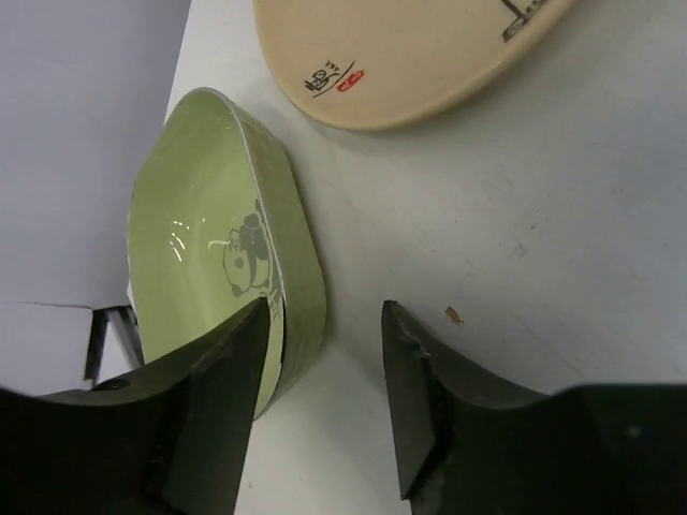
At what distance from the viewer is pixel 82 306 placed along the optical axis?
390mm

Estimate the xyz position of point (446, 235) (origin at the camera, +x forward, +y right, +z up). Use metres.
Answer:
(0.132, 0.032, 0.009)

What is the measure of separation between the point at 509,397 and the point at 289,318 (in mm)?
85

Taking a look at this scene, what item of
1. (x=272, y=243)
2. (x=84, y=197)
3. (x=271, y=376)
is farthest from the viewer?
(x=84, y=197)

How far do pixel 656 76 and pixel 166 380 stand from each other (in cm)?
12.0

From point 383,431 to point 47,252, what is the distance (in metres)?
0.323

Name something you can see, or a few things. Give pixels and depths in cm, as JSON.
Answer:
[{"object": "green plate", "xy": [205, 247], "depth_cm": 23.8}]

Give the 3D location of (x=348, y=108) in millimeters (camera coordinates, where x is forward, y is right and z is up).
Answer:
(140, 1, 52)

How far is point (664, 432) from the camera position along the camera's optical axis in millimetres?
32

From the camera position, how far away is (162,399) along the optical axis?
0.205ft

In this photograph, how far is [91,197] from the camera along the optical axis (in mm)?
331

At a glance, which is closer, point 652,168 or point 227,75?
point 652,168

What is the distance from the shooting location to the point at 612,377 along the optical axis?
0.329 ft

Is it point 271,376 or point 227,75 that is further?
point 227,75

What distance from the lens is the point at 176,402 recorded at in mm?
66

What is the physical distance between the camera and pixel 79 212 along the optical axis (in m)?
0.334

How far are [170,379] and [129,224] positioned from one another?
0.639 ft

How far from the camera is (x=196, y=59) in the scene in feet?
0.817
